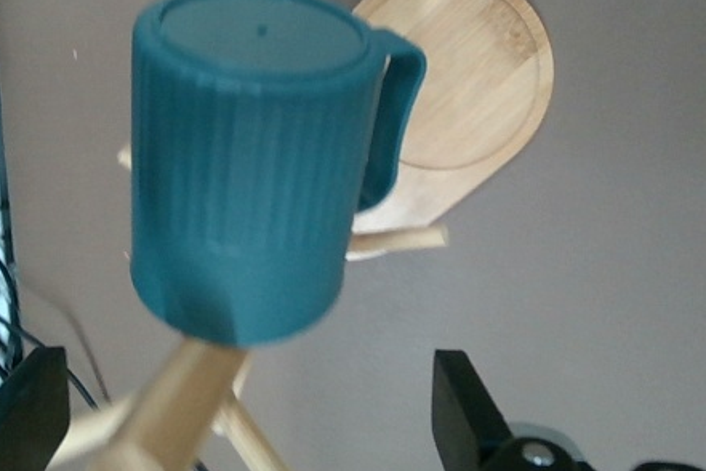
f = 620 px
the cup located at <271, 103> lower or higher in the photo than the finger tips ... higher
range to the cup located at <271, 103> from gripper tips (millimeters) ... 75
